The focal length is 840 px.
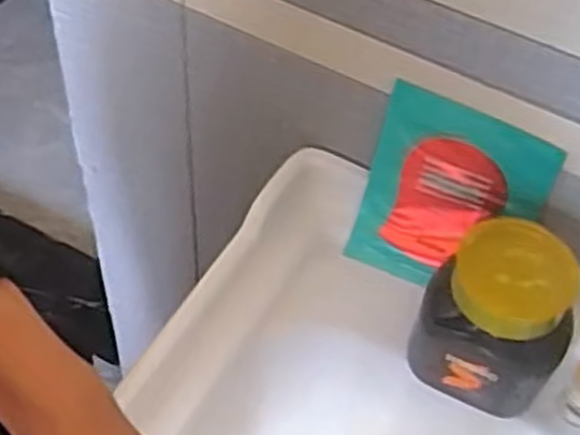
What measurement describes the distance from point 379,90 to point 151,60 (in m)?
0.254

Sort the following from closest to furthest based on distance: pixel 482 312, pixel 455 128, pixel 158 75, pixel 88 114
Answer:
pixel 482 312
pixel 455 128
pixel 158 75
pixel 88 114

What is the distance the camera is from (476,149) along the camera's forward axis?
689 mm

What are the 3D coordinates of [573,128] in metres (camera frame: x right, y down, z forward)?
(0.214, -0.067, 0.634)

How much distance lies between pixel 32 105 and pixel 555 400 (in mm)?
1523

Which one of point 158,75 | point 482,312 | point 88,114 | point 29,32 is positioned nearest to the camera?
point 482,312

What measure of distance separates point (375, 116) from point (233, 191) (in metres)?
0.220

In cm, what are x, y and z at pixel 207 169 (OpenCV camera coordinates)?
(-8.7, -5.1, 89.0)

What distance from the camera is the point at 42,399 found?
13.04 inches

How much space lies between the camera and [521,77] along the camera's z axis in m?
0.629

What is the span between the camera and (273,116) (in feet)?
2.592

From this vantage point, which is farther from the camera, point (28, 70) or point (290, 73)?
point (28, 70)

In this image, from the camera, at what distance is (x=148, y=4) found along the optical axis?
783mm

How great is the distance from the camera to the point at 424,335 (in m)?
0.664

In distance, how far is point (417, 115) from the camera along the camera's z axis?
0.699 meters

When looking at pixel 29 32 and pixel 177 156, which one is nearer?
pixel 177 156

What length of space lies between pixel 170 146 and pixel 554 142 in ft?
1.383

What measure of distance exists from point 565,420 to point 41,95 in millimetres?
1531

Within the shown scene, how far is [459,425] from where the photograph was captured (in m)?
0.691

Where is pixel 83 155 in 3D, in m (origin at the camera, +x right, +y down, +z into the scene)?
(-0.248, -0.075, 1.007)

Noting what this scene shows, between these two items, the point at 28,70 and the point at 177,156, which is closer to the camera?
the point at 177,156

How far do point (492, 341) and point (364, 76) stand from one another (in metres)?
0.243

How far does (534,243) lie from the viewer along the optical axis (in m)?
0.614
